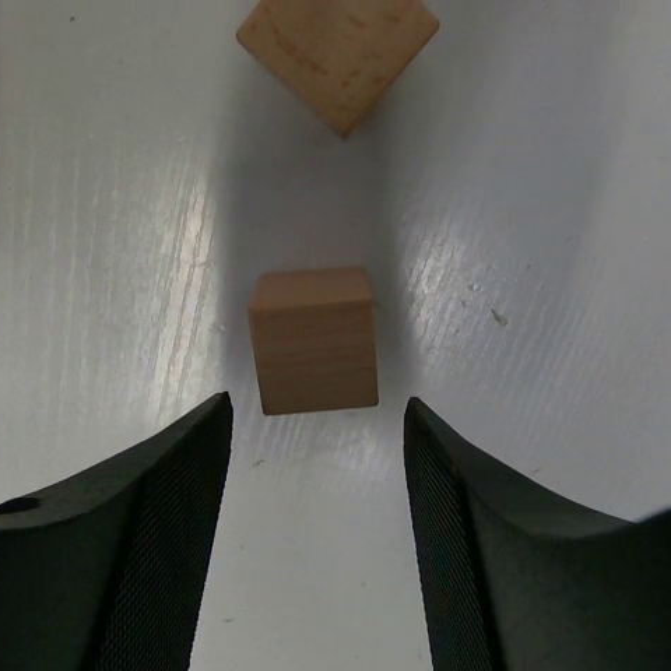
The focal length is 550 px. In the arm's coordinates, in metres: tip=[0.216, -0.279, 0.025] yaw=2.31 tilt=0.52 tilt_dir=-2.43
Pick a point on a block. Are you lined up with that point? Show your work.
Block: pixel (312, 318)
Where the gripper would land: (314, 403)
Error right in the picture ≈ 0.000 m
Error up in the picture ≈ 0.028 m
Picture right, in the arm's axes = (cos(yaw), sin(yaw)) = (cos(2.31), sin(2.31)) = (-0.674, 0.739)
Picture up, in the arm's axes = (-sin(yaw), cos(yaw)) = (-0.739, -0.674)
Move = error right · picture right + error up · picture up = 0.000 · (-0.674, 0.739) + 0.028 · (-0.739, -0.674) = (-0.021, -0.019) m
Target = tip + move = (0.216, -0.279) + (-0.021, -0.019) = (0.195, -0.298) m
Distance to move = √((-0.021)² + (-0.019)²) = 0.028 m
Lined up (within 0.02 m)? 0.028 ≥ 0.02, so no
